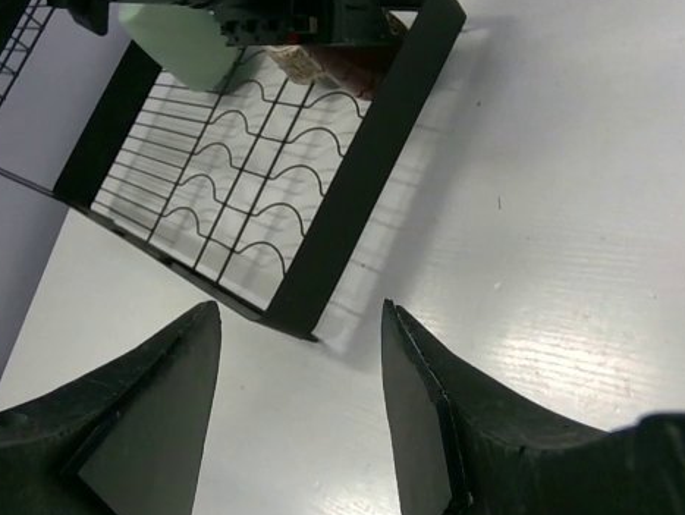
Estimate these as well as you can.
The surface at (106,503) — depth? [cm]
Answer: That's 7.4 centimetres.
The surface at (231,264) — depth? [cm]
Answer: That's 51.1 centimetres.
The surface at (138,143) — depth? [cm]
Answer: That's 67.6 centimetres.
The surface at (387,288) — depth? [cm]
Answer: That's 42.2 centimetres.
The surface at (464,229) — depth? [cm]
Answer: That's 40.3 centimetres.
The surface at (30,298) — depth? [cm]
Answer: That's 76.6 centimetres.
